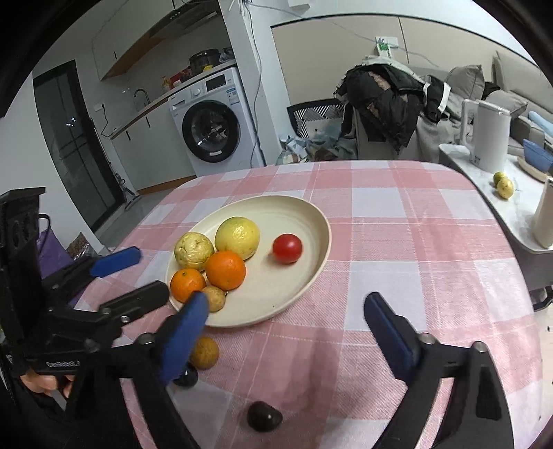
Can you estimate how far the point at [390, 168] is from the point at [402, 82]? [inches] distance from the point at [402, 82] to the point at [390, 168] is roughly 32.3 inches
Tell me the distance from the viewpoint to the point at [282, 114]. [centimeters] From where the picture was taken, the point at [282, 114] is about 148.6 centimeters away.
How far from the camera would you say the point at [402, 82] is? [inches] From the lens, the point at [402, 82] is about 27.9 inches away.
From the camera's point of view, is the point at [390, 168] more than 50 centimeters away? Nope.
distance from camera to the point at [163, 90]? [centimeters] The range from the camera to the point at [163, 90] is 158.3 centimeters.
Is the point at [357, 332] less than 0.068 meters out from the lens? Nope.
